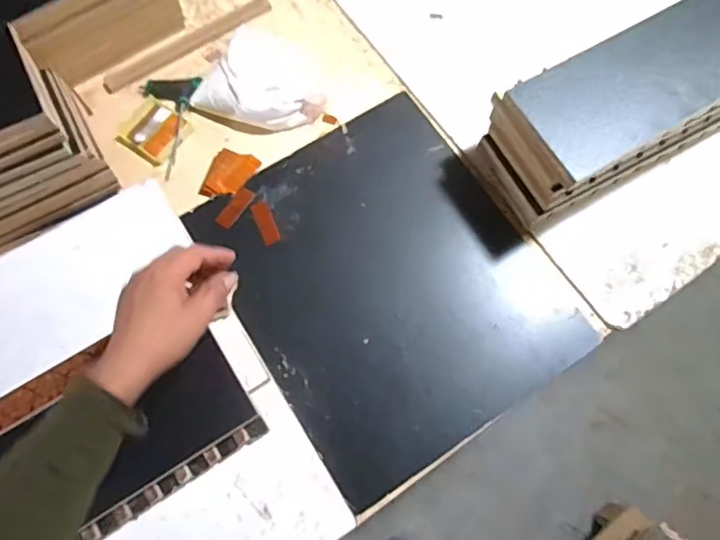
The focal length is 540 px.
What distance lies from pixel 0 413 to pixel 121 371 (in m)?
0.21

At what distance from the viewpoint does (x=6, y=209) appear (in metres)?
0.55

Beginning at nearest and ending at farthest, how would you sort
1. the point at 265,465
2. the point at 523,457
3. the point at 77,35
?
the point at 265,465, the point at 77,35, the point at 523,457

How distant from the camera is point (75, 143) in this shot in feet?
1.69

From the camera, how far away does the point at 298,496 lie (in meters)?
0.51

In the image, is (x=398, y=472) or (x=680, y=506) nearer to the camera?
(x=398, y=472)

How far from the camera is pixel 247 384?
0.52m

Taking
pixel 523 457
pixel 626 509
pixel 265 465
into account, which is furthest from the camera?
pixel 523 457

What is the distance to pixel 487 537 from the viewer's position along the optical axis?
1.27 m

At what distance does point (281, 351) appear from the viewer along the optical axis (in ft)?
1.87

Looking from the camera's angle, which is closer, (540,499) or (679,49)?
(679,49)

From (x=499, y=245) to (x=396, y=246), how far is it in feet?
0.38

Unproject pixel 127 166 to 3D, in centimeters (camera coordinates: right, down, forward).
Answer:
(-27.3, -12.1, 62.8)

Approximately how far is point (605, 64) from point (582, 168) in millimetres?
121

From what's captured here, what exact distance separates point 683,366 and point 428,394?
1147mm

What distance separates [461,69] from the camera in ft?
2.21

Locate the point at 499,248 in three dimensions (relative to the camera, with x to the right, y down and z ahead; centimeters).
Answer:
(15.8, -2.5, 60.3)

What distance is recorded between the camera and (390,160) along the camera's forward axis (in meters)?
0.63

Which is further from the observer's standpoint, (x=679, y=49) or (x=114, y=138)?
(x=114, y=138)

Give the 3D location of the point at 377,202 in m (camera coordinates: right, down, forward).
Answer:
(0.020, -0.079, 0.620)

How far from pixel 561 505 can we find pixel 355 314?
0.95m

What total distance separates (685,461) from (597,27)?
1.15 m

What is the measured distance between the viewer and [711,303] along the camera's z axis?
1397 mm
